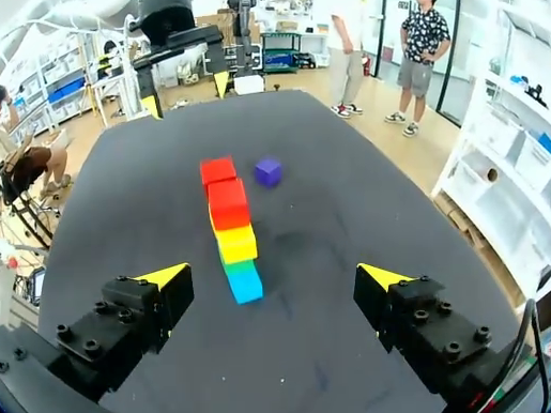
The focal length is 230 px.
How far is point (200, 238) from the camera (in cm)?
28.4
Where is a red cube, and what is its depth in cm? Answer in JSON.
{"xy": [228, 205], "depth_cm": 17.0}
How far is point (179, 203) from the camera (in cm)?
32.9
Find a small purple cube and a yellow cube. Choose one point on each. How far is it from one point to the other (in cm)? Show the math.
Small purple cube: pixel (269, 169), depth ≈ 34.6 cm
Yellow cube: pixel (238, 246), depth ≈ 18.1 cm
Difference across the image ≈ 7.9 cm
Depth difference = 34.6 − 18.1 = 16.5 cm
Straight-line distance = √(difference across the image² + depth difference²) = √(7.9² + 16.5²) = 18.3 cm
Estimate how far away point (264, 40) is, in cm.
335.8
